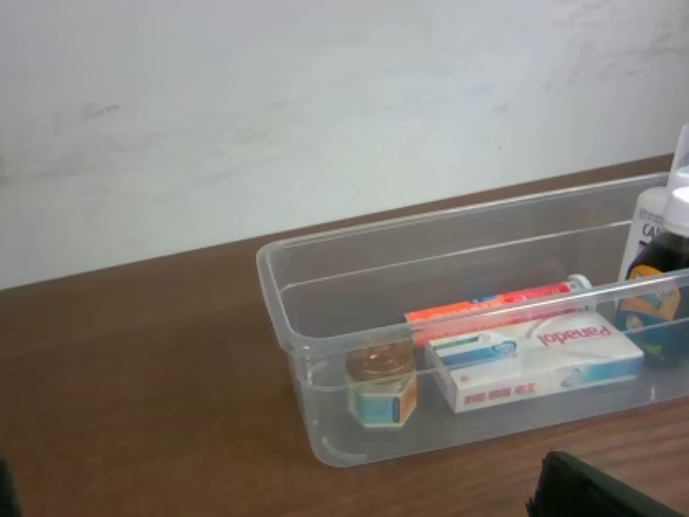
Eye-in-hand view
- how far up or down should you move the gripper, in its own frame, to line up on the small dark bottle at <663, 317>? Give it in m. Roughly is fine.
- 0.07 m down
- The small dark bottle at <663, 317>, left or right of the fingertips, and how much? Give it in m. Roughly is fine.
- 0.22 m right
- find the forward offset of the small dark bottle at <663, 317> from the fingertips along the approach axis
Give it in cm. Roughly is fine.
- 19 cm
